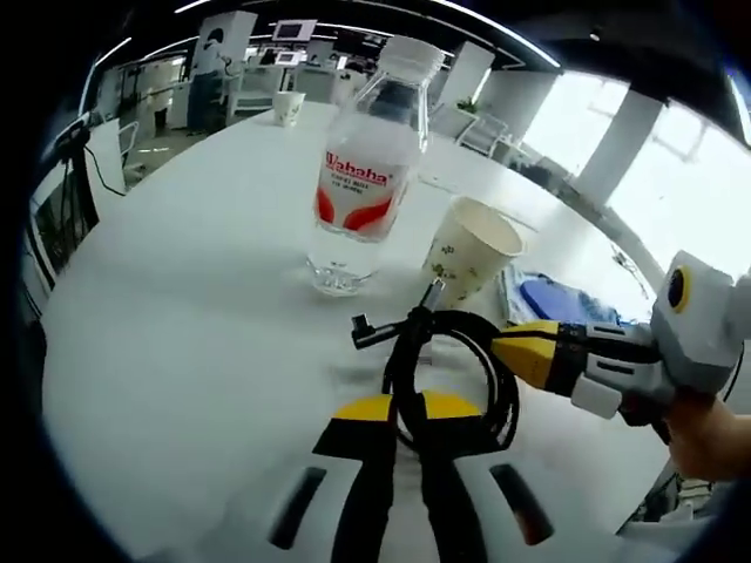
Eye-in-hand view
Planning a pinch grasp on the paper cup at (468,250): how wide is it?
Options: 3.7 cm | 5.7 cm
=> 5.7 cm
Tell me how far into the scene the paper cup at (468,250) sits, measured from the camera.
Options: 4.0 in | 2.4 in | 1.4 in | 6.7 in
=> 6.7 in
